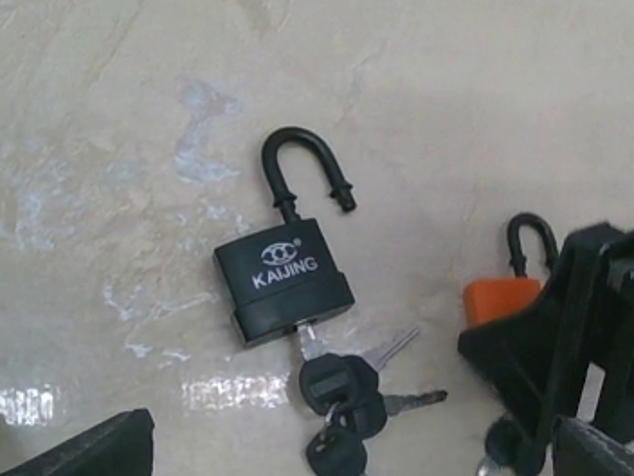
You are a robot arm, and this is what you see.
Lateral shift needed to align the end effector with the black padlock at column 278, row 271 in mm? A rough figure will do. Reply in plain English. -> Roughly 42 mm left for the black padlock at column 278, row 271.
For the key at column 337, row 457, what's the left/right correction for the gripper in mm? A rough figure will do. Reply in plain English. -> Roughly 15 mm left for the key at column 337, row 457.
Is the black shackle at column 287, row 136 within a radius of 200 mm around the gripper fingertips? True or false? -> False.
How far must I push the gripper forward so the fingertips line up with the orange padlock at column 490, row 298 in mm? A rough figure will do. Reply in plain English. -> 174 mm in the pointing direction.
Say whether the arm needs to shift left or right to align with the orange padlock at column 490, row 298. Reply in plain English. -> Right, judging by the image.
Along the approach vector, what's the offset from the TCP to the black padlock at column 278, row 271 in mm? A rough figure will do. Reply in plain English. -> 152 mm from the fingertips.
What is the projected distance from the fingertips to the key at column 337, row 457 along the approach direction in mm? A rough figure will do. Reply in plain English. -> 93 mm in the pointing direction.
